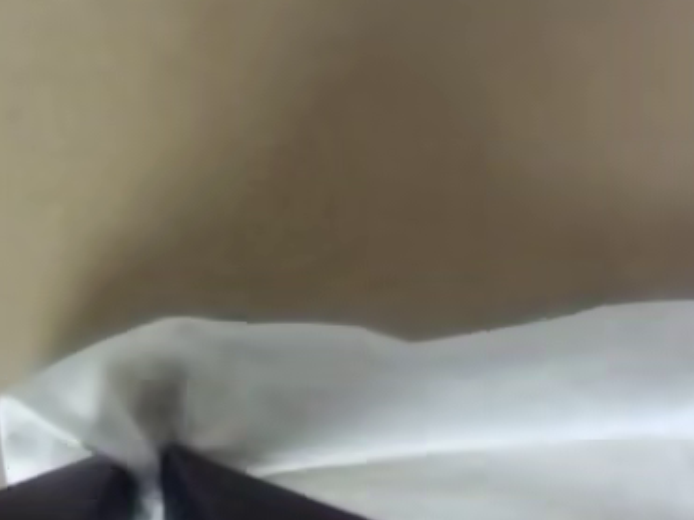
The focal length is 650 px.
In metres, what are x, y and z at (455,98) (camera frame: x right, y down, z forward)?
(0.026, -0.036, 0.142)

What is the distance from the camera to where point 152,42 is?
0.13m

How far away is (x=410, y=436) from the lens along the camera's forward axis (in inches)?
4.86

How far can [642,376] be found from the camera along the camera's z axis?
0.14 m

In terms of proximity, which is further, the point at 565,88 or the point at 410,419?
the point at 565,88

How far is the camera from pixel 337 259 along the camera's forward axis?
0.418ft

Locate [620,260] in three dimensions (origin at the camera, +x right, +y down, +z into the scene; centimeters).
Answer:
(6.6, -0.1, 14.4)

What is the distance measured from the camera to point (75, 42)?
0.408 feet

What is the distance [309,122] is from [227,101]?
0.02m

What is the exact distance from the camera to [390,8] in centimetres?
14.4

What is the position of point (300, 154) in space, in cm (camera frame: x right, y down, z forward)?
(-0.9, -2.1, 13.0)

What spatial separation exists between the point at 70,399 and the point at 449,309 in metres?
0.08

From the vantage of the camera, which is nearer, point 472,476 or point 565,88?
point 472,476

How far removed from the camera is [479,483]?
127 millimetres

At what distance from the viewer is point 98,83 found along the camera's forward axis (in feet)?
0.41

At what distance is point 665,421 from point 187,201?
12.1 centimetres

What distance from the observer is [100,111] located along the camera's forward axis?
122 millimetres

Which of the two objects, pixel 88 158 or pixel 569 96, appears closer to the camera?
pixel 88 158

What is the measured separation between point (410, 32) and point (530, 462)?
0.318 feet

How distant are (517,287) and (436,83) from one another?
47mm
